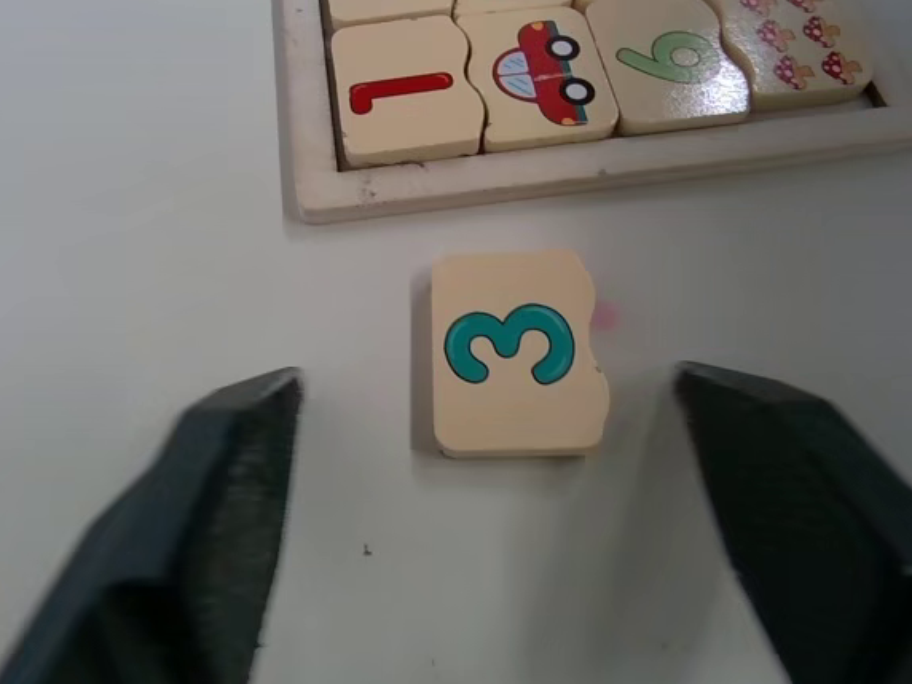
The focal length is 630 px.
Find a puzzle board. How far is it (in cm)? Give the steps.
Position in the image: (536, 67)
Edges: (281, 82), (889, 49)
Apparent span = sqrt((889 - 281)**2 + (82 - 49)**2) = 609 px
Physical span ~ 13.5 cm
Depth = focal length * physical span / apparent span = 630 * 13.5 / 609 = 14.0 cm
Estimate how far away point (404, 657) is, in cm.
8.8
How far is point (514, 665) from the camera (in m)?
0.09
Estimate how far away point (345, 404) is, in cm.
10.4
